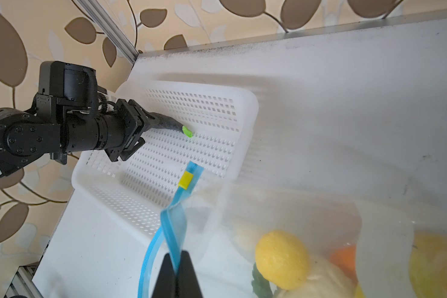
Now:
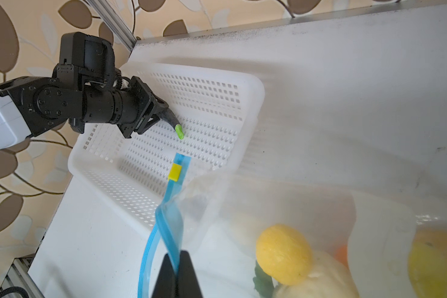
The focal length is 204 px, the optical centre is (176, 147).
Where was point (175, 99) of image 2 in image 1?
[174, 113]
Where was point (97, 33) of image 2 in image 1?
[101, 48]
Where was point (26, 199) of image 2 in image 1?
[31, 207]
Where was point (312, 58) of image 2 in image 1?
[305, 71]
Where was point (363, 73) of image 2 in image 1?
[353, 86]
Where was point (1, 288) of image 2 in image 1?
[6, 296]
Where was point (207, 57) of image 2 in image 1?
[206, 70]
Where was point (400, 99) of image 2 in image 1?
[387, 110]
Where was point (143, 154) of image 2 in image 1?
[144, 163]
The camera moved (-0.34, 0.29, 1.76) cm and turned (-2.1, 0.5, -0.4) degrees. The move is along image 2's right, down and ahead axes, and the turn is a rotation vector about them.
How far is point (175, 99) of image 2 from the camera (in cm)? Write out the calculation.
In image 1: (174, 113)
Lens distortion: small
With the camera's turn undone = (174, 113) rotated by (2.1, -0.5, 0.4) degrees = (172, 105)
Parallax in y = 105 - 99 = 6 px, too small to triangulate
Depth ≈ 45.9 cm
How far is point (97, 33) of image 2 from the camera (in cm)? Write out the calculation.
In image 1: (101, 48)
Lens distortion: small, but non-square pixels can throw off triangulation
Depth ≈ 65.5 cm
